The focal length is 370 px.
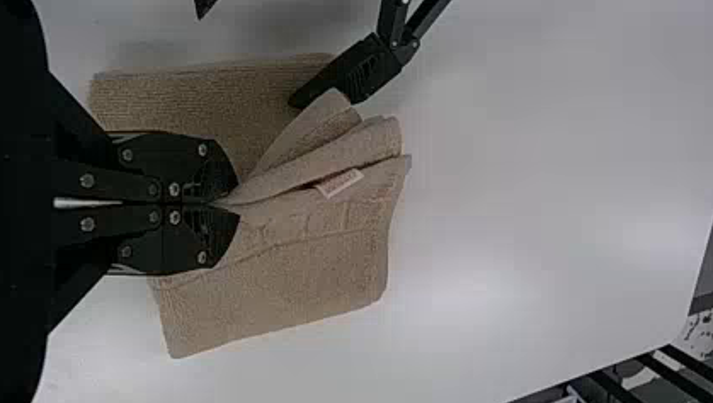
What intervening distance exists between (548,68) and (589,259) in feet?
0.812

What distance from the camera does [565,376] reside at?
0.507 m

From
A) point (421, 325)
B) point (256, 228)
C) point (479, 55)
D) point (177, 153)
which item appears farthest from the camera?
point (421, 325)

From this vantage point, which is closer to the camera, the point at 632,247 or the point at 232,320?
the point at 232,320

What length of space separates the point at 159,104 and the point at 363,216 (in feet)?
0.551

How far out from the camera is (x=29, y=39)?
0.108 meters

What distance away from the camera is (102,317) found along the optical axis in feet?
0.958

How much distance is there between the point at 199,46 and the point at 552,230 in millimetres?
398

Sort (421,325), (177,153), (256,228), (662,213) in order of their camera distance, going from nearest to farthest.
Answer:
(177,153)
(256,228)
(421,325)
(662,213)

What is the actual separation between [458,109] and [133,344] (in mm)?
346

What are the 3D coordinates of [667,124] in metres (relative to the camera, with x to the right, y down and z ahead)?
(0.372, -0.092, 0.431)

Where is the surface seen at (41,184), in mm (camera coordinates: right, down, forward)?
(-90, -5, 106)

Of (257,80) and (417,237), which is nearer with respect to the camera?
(257,80)

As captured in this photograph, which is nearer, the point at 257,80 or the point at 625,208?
the point at 257,80

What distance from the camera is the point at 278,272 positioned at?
29.3 centimetres

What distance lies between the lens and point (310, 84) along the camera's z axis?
0.257m

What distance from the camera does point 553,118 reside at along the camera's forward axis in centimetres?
37.6

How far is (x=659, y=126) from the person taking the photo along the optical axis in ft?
1.403

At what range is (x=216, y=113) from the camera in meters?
0.263

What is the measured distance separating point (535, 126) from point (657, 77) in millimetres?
171

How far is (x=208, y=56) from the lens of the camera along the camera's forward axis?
263mm

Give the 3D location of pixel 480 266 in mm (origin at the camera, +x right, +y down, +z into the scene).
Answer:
(135, 71, 400)

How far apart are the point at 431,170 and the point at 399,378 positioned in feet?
0.772
